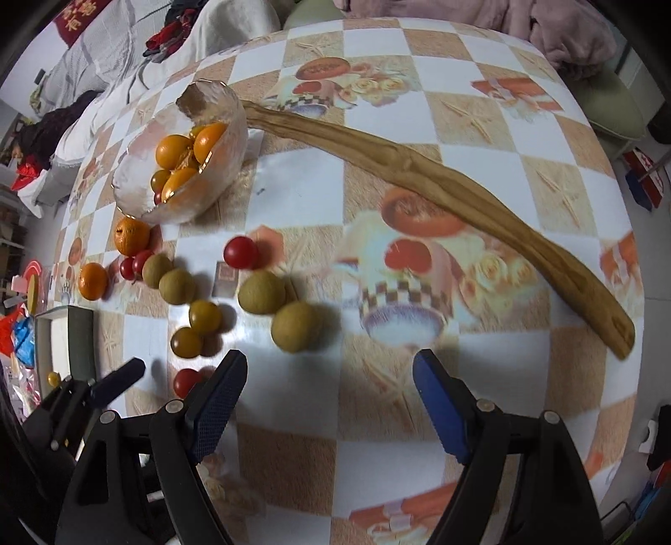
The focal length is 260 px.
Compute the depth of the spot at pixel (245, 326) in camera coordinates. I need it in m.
around 0.153 metres

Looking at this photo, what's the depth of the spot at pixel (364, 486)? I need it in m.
around 0.121 metres

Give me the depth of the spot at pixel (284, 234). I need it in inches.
around 6.2 inches

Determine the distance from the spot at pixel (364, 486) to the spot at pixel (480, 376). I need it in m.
around 0.095 metres

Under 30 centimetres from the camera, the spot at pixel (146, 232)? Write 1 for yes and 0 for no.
1

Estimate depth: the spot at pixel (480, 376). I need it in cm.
around 12.0 centimetres

